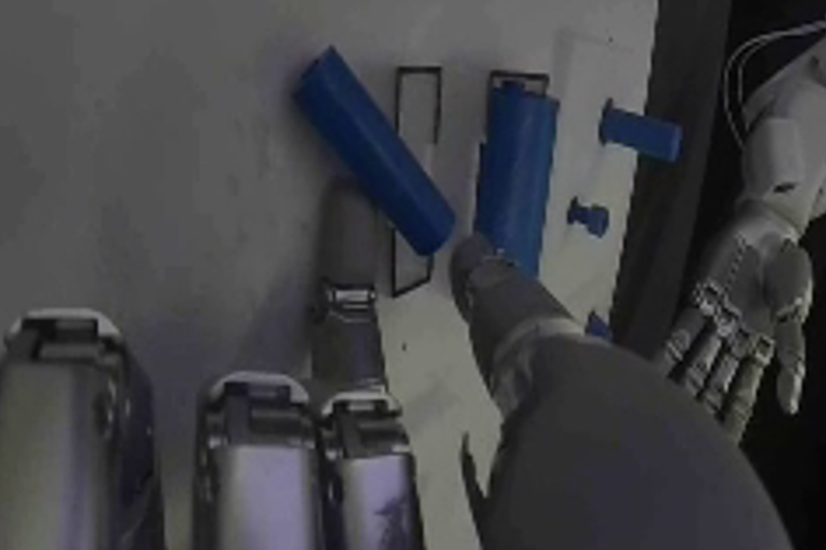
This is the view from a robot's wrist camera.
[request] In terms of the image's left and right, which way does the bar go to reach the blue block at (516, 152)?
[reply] right
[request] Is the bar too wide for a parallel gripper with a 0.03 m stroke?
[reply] nope
